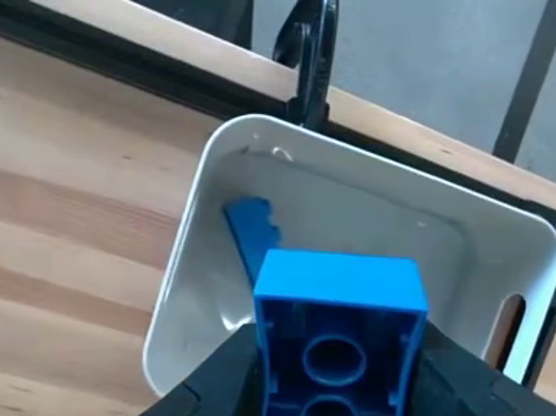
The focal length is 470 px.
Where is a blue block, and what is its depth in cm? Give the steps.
Location: (257, 236)
Opposite edges: (237, 245), (279, 230)
Size in the image = sqrt((279 - 237)^2 + (245 - 230)^2) = 45 px
Actual size: about 2.6 cm
Distance from the camera = focal length * actual size / size in the image = 470 * 2.6 / 45 = 27.2 cm
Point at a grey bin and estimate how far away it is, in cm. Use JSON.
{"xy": [355, 204], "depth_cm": 30.4}
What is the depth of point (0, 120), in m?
0.259
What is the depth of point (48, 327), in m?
0.279
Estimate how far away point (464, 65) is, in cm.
117.7
